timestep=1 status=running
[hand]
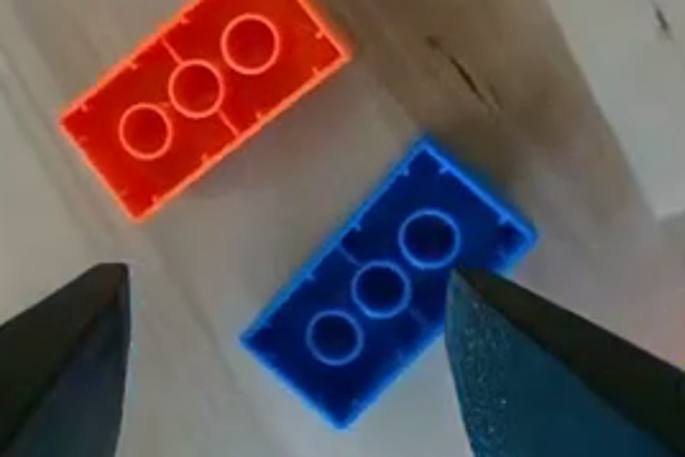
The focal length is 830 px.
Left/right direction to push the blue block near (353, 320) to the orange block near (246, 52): left.
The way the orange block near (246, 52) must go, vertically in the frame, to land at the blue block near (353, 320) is down.
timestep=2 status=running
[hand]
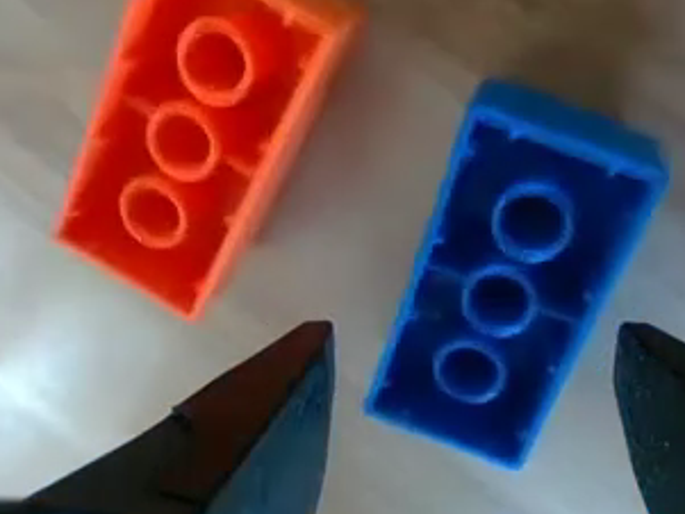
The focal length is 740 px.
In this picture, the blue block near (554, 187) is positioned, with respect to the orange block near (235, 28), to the right.
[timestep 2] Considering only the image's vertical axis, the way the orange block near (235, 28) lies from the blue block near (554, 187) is up.
